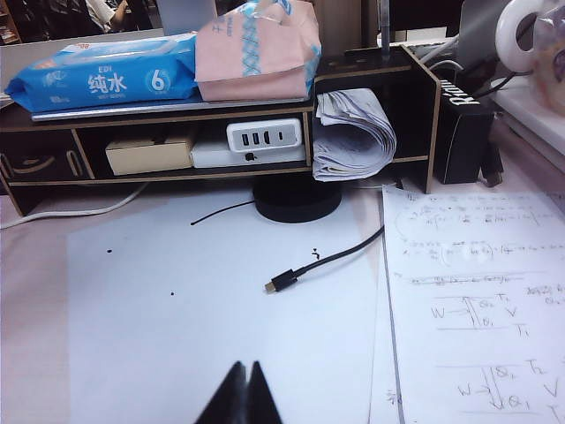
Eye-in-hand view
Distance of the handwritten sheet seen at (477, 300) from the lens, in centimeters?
approx. 30.1 cm

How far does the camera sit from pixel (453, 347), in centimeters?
approx. 26.7 cm

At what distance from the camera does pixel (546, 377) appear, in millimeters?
approx. 243 mm

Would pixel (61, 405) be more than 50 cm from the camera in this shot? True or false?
false

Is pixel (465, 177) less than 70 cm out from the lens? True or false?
true

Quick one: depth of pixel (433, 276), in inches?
approx. 12.9 in

